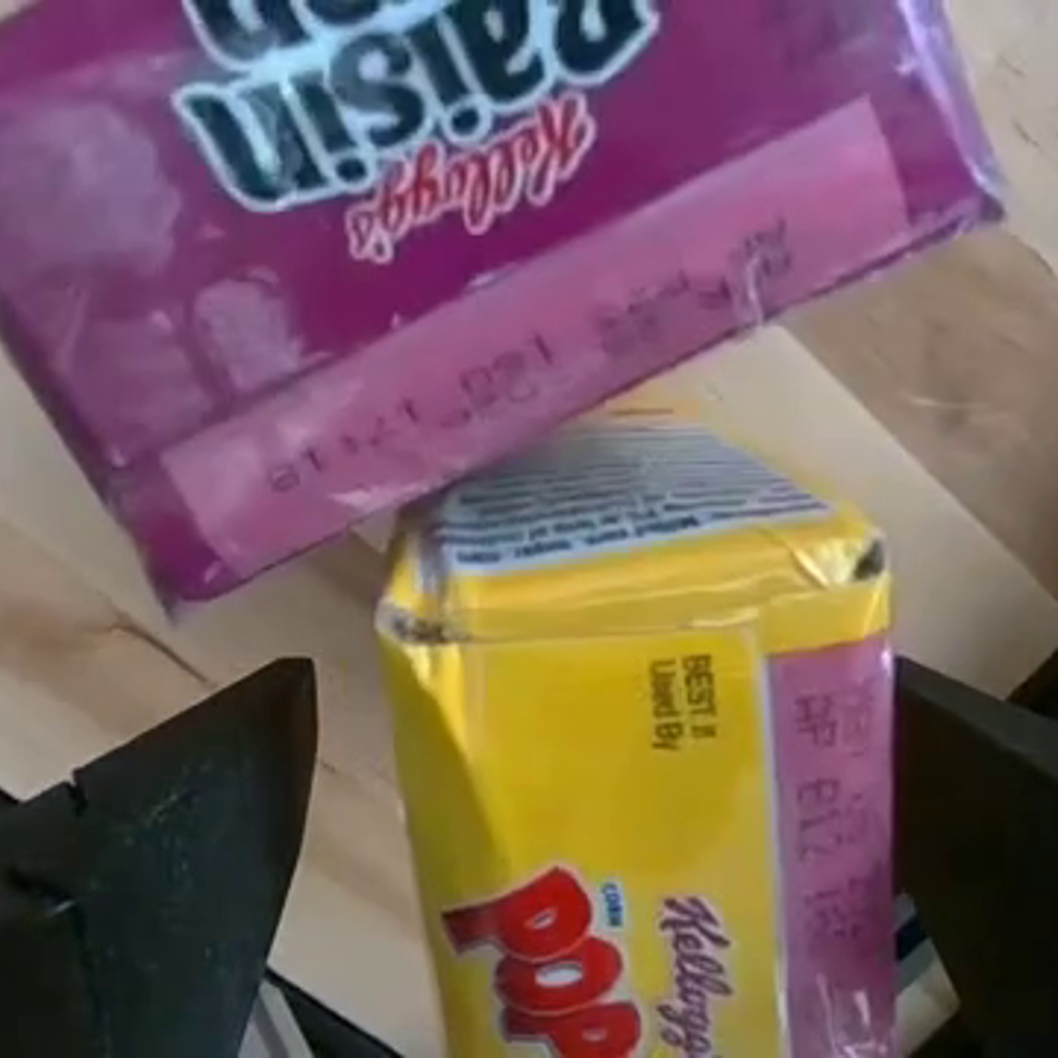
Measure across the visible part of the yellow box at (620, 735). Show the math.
Physical size ≈ 4.0 cm
Edges: (399, 738), (890, 732)
Size in the image = √((890 - 399)² + (738 - 732)²) = 491 px
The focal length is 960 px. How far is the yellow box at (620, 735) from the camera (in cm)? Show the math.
Distance from the camera = focal length · physical size / size in the image = 960 · 4.0 / 491 = 7.8 cm
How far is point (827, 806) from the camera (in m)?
0.078
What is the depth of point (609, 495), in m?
0.095
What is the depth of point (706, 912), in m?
0.079
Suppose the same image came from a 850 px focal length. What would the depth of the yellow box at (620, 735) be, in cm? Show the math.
Distance from the camera = focal length · physical size / size in the image = 850 · 4.0 / 491 = 6.9 cm
